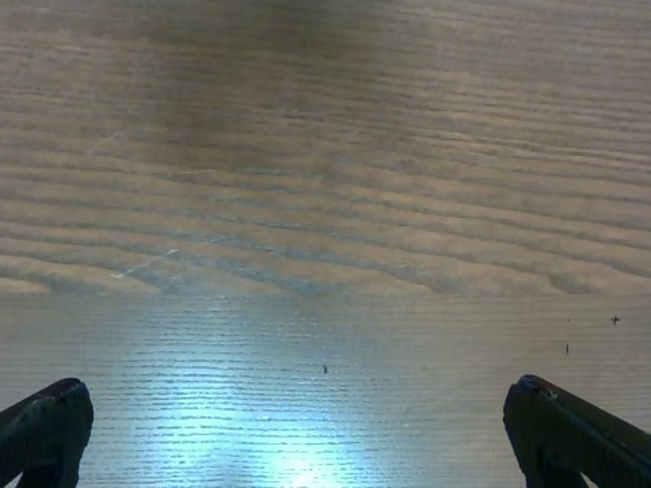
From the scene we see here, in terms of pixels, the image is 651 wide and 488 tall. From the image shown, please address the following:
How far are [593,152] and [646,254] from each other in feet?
0.25

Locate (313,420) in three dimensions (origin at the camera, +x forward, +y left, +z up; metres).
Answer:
(0.265, 0.007, -0.107)

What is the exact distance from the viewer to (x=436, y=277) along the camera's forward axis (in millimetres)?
275

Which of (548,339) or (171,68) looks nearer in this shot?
(171,68)

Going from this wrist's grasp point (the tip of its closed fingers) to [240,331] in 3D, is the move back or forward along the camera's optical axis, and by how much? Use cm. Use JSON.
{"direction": "forward", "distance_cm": 16.0}

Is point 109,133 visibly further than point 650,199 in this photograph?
No

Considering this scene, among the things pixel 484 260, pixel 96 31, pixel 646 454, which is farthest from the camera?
pixel 484 260

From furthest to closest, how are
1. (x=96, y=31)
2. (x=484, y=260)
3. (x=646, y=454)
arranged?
(x=484, y=260) → (x=96, y=31) → (x=646, y=454)

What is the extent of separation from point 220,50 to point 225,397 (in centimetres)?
20.1

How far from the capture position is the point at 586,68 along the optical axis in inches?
11.35

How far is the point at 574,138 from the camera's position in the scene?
0.947 ft

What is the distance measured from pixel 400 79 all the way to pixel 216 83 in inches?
4.30

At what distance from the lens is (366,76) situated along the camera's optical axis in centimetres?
26.3

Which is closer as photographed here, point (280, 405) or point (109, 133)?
point (109, 133)

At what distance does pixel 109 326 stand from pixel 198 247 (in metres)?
0.07

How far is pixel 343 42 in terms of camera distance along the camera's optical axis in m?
0.26

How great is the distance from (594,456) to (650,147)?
30.0cm

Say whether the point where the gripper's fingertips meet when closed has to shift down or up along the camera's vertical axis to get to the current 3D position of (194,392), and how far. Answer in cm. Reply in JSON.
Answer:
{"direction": "down", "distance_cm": 5.3}

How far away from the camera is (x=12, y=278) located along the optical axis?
0.23m

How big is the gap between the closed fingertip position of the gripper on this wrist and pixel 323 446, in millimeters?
194

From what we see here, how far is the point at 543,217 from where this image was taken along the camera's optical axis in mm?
287

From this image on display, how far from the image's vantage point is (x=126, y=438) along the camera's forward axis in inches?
9.68

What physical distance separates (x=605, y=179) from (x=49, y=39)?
34.5 centimetres

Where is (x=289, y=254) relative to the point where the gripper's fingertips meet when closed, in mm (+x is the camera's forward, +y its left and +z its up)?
(164, 15, 28)

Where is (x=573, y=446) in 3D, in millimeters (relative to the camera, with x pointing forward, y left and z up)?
(76, -42, -34)

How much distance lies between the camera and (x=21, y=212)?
9.10 inches

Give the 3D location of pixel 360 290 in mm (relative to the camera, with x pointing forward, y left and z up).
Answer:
(267, -20, -28)
